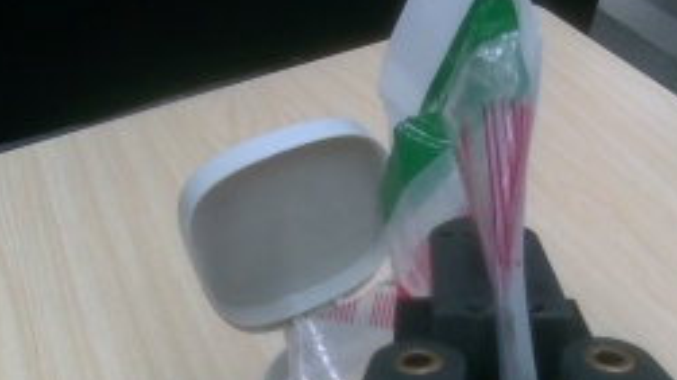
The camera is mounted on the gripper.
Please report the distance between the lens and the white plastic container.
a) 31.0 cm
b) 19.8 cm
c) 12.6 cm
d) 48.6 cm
b) 19.8 cm
